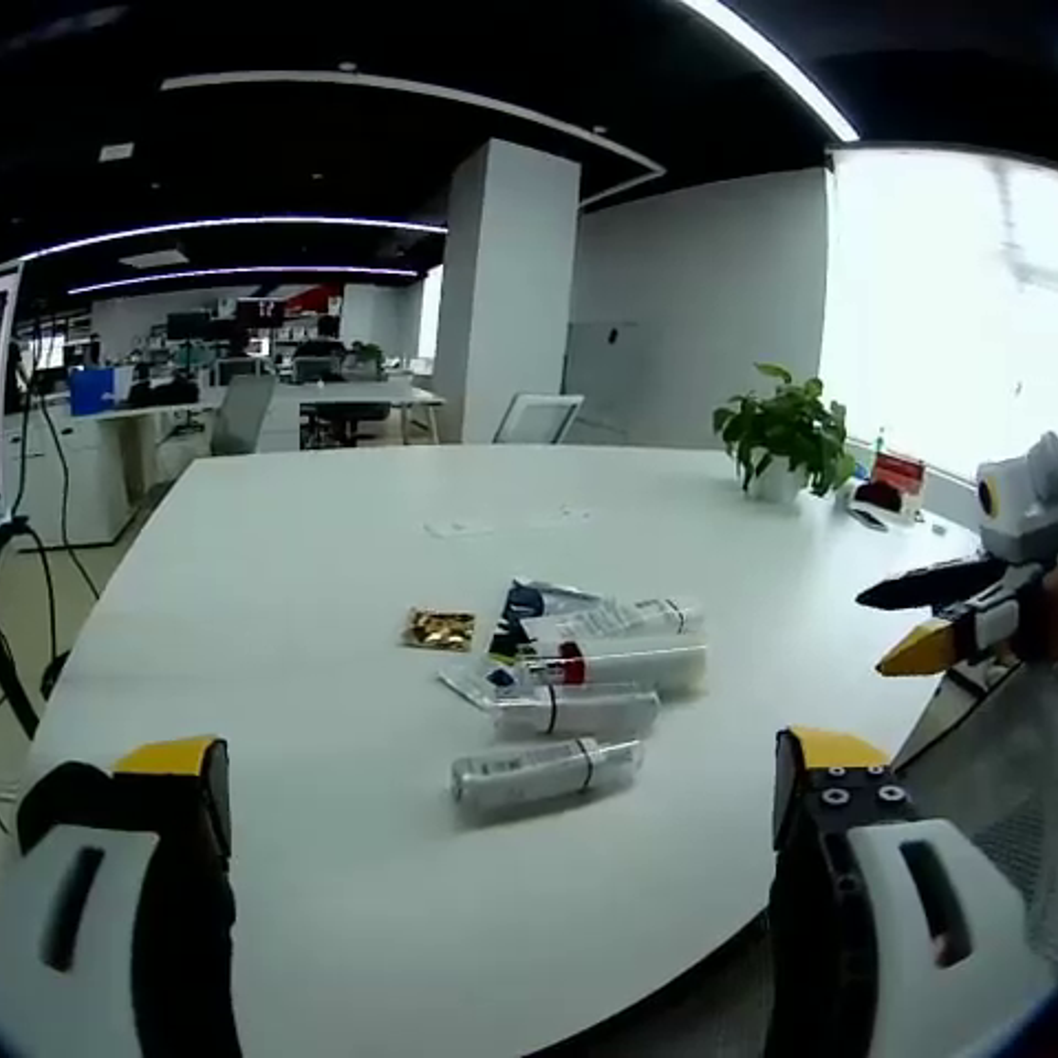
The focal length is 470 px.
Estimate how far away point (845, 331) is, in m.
1.94
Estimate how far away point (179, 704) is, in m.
0.28
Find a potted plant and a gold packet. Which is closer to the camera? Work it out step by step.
Potted plant: at (785, 439), depth ≈ 93.7 cm
Gold packet: at (437, 629), depth ≈ 43.6 cm
Comparison: 43.6 < 93.7
Answer: gold packet
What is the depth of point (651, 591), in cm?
54.7
